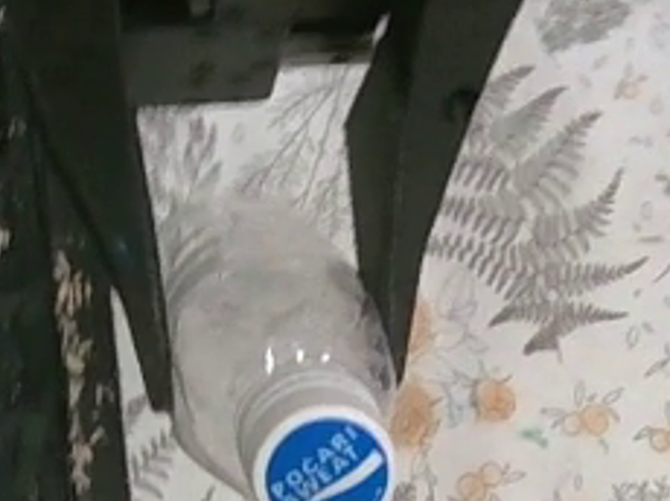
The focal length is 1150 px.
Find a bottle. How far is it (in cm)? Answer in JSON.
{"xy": [278, 339], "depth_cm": 25.8}
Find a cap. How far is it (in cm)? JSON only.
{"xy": [313, 438], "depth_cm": 22.3}
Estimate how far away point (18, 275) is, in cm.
49.1
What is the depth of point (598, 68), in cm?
52.9
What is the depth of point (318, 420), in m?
0.22
